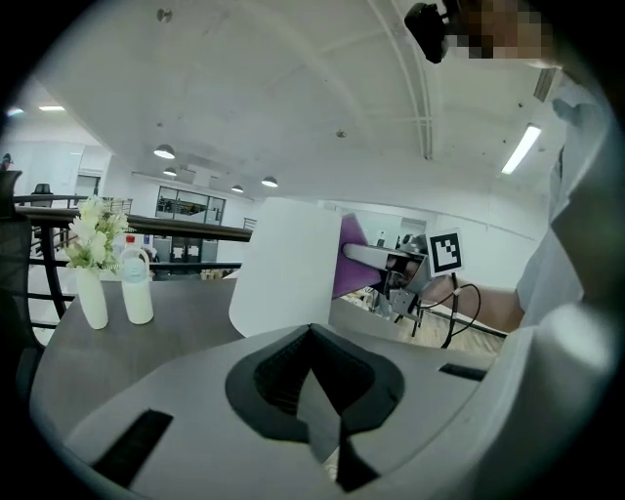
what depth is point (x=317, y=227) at 169mm
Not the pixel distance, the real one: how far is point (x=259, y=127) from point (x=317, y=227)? 4356mm
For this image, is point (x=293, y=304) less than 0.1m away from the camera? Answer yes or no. no
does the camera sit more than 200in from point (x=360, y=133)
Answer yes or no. no
